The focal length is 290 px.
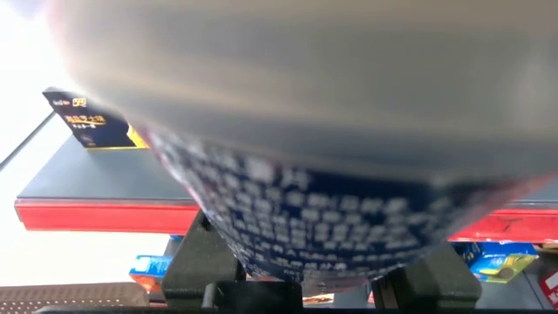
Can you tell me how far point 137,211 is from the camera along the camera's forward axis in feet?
1.23

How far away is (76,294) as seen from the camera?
0.35 meters

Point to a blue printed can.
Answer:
[323, 217]

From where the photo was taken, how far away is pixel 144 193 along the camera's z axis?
37.9cm

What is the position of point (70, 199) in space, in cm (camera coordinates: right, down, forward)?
(-28.2, 5.3, 38.3)

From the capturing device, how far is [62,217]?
0.38 metres

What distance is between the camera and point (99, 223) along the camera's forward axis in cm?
38.5

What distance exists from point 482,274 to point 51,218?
0.85 m

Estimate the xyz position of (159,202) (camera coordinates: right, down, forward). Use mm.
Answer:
(-156, 56, 371)

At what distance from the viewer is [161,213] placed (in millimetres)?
373

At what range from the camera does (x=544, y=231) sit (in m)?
0.32

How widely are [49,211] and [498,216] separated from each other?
55.7cm

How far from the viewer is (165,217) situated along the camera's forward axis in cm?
37.4
